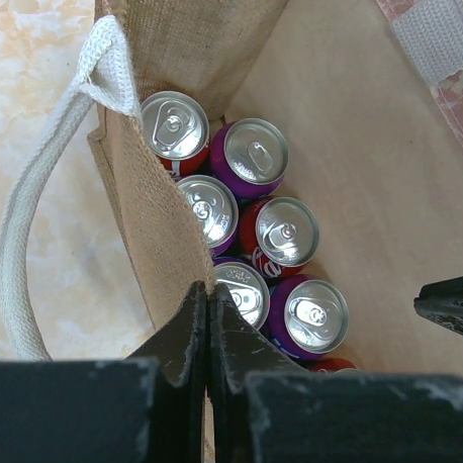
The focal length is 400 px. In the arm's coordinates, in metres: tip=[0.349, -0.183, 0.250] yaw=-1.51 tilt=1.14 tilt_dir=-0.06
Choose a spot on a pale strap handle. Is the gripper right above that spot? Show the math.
Pale strap handle: at (103, 80)
Going straight down, the gripper lands at: (154, 325)
Error right in the picture ~ -0.044 m
Error up in the picture ~ 0.069 m
Picture right, in the arm's axes = (cos(yaw), sin(yaw)) = (cos(-1.51), sin(-1.51)) = (0.061, -0.998)
Picture up, in the arm's axes = (-sin(yaw), cos(yaw)) = (0.998, 0.061)
Move = error right * picture right + error up * picture up = -0.044 * (0.061, -0.998) + 0.069 * (0.998, 0.061) = (0.066, 0.048) m
Goal = tip + move = (0.349, -0.183) + (0.066, 0.048) = (0.415, -0.135) m
Distance to move = sqrt(0.066**2 + 0.048**2) = 0.082 m
Lined up (within 0.02 m)? 0.082 >= 0.02, so no
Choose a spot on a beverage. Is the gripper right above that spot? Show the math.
Beverage: at (175, 120)
Going straight down, the gripper lands at: (154, 325)
Error right in the picture ~ -0.001 m
Error up in the picture ~ 0.138 m
Picture right, in the arm's axes = (cos(yaw), sin(yaw)) = (cos(-1.51), sin(-1.51)) = (0.061, -0.998)
Picture up, in the arm's axes = (-sin(yaw), cos(yaw)) = (0.998, 0.061)
Move = error right * picture right + error up * picture up = -0.001 * (0.061, -0.998) + 0.138 * (0.998, 0.061) = (0.138, 0.009) m
Goal = tip + move = (0.349, -0.183) + (0.138, 0.009) = (0.487, -0.174) m
Distance to move = sqrt(0.138**2 + 0.009**2) = 0.138 m
Lined up (within 0.02 m)? 0.138 >= 0.02, so no
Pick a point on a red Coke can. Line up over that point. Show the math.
Red Coke can: at (278, 226)
Going straight down, the gripper lands at: (154, 325)
Error right in the picture ~ 0.078 m
Error up in the picture ~ 0.066 m
Picture right, in the arm's axes = (cos(yaw), sin(yaw)) = (cos(-1.51), sin(-1.51)) = (0.061, -0.998)
Picture up, in the arm's axes = (-sin(yaw), cos(yaw)) = (0.998, 0.061)
Move = error right * picture right + error up * picture up = 0.078 * (0.061, -0.998) + 0.066 * (0.998, 0.061) = (0.071, -0.074) m
Goal = tip + move = (0.349, -0.183) + (0.071, -0.074) = (0.420, -0.257) m
Distance to move = sqrt(0.071**2 + (-0.074)**2) = 0.103 m
Already lined up (within 0.02 m)? 0.103 >= 0.02, so no
